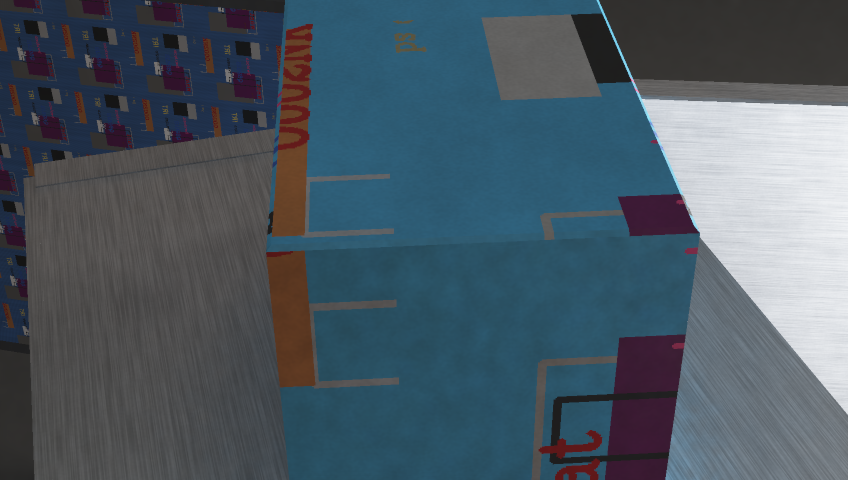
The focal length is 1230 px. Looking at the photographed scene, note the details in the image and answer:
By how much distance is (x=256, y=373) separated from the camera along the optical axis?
31.0cm

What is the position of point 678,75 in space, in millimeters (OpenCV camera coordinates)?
(361, -233, 1753)

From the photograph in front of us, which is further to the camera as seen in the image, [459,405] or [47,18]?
[47,18]

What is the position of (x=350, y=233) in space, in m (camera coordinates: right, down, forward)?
(-0.011, -0.001, 0.187)

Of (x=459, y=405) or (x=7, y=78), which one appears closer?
(x=459, y=405)

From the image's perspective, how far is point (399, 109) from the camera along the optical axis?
0.219 metres

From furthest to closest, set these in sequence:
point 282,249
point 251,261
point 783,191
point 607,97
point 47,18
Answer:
1. point 47,18
2. point 783,191
3. point 251,261
4. point 607,97
5. point 282,249

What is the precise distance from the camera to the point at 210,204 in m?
0.374

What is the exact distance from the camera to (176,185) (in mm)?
383

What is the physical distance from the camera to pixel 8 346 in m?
1.045

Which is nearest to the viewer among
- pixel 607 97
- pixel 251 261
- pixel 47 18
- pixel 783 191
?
pixel 607 97

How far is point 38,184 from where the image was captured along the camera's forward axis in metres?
0.384

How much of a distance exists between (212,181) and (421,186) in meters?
0.199

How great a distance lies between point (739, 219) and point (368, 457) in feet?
0.907

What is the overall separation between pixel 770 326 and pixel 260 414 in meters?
0.134

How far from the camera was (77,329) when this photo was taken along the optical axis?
12.79 inches

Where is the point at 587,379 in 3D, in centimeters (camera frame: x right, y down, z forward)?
(2.7, 2.3, 20.3)

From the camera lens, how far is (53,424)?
0.968ft

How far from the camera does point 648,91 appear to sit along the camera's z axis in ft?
1.413

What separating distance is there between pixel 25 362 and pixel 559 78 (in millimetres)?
1119

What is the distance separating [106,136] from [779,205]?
0.576 metres

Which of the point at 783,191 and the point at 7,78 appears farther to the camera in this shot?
the point at 7,78

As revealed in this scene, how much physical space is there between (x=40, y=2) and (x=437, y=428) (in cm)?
71.5
